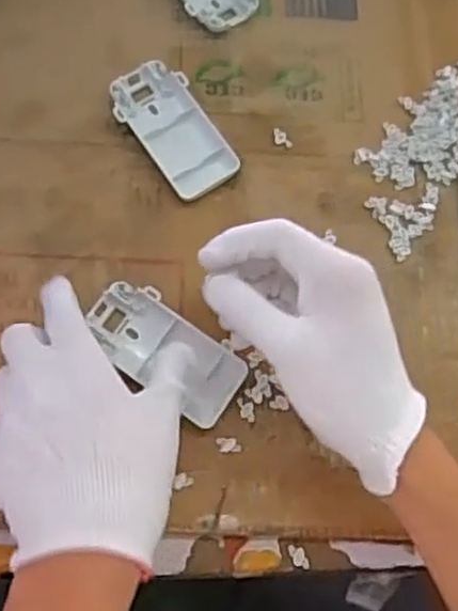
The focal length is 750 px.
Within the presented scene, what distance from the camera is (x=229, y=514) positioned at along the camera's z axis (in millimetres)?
428

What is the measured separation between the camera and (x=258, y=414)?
444mm

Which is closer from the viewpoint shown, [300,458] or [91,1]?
[300,458]

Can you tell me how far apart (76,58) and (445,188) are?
26.0 cm

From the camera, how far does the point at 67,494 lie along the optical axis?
0.346 meters

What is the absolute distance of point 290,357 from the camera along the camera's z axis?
1.255ft

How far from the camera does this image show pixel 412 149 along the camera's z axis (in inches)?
19.52

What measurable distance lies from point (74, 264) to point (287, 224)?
0.143 meters

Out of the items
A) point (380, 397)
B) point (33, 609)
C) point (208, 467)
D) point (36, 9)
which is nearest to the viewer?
point (33, 609)

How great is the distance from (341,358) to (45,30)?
0.987 ft

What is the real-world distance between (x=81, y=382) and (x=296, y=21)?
304 millimetres

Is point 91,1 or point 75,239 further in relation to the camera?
point 91,1

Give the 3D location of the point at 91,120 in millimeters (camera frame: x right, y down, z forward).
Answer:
(-90, -121, 474)

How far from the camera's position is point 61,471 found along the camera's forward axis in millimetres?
350

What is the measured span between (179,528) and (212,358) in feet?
0.313

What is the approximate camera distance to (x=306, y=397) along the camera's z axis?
0.380 metres

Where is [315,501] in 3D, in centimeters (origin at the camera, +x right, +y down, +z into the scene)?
(4.8, 11.1, 43.7)

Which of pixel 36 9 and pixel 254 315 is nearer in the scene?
pixel 254 315

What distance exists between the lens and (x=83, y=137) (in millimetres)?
470

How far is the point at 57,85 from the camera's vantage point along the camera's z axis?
478mm

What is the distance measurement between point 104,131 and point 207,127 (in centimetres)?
6.7

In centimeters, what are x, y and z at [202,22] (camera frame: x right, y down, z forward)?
(-1.8, -19.3, 49.5)

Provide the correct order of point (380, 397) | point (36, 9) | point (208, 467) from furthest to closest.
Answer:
point (36, 9), point (208, 467), point (380, 397)
